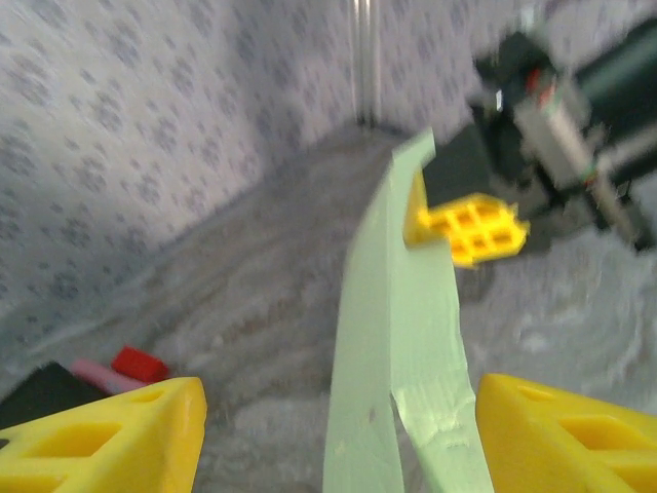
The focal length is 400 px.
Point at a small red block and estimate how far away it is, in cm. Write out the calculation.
Pixel: (133, 364)
Opposite edges: (135, 378), (146, 354)
Span in the image = √((146 − 135)² + (378 − 354)²) = 26 px
True span ≈ 3.0 cm
Depth = focal length × true span / span in the image = 400 × 3.0 / 26 = 46.2 cm
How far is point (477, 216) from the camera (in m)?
0.181
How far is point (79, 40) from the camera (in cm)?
46.4
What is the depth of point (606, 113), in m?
0.149
